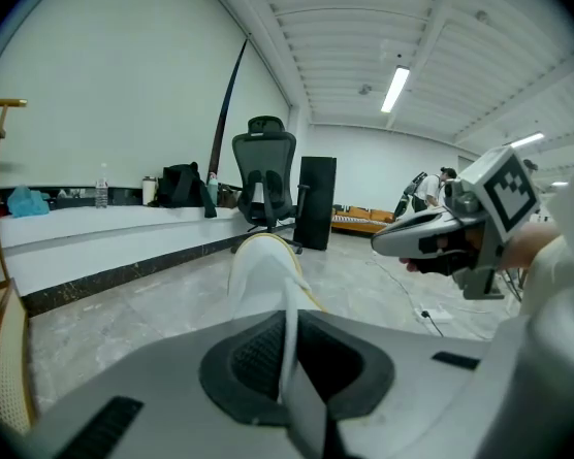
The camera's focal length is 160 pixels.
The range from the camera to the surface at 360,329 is 69mm.
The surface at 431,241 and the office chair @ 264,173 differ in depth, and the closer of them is the surface at 431,241.
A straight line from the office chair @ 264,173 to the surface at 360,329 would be 1252mm long.
